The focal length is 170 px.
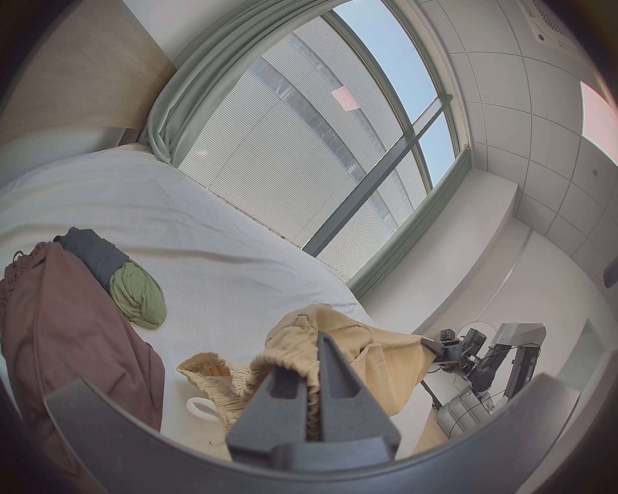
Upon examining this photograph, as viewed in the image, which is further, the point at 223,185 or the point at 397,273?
the point at 397,273

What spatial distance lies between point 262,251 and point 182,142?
81.5cm

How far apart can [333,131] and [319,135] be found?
133 mm

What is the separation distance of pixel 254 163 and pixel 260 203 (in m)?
0.32

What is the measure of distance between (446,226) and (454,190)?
0.59 m

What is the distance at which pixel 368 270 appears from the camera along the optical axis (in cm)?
187.8

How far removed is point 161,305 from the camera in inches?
9.38

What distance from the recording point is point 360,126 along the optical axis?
3.963 feet

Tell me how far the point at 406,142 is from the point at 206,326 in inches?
78.74

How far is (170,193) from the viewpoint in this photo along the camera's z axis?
566mm

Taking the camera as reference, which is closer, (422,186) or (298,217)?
(298,217)

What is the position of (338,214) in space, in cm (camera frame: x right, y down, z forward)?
(28.4, -31.6, 155.1)

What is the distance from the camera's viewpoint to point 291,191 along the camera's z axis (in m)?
1.31

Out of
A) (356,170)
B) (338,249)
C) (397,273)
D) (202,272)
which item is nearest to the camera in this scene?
(202,272)

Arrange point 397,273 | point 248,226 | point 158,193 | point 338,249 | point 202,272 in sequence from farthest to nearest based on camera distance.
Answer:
point 397,273, point 338,249, point 248,226, point 158,193, point 202,272

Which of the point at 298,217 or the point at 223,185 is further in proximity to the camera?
the point at 298,217

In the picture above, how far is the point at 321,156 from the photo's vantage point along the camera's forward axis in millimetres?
1241

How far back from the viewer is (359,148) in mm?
1326

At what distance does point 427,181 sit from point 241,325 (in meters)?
2.42

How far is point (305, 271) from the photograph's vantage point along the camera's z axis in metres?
1.07

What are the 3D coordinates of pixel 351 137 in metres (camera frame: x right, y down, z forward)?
(0.363, -0.934, 1.241)

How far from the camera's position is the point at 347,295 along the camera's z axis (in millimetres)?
1350

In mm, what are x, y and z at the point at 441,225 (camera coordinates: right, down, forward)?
(1761, -292, 1842)
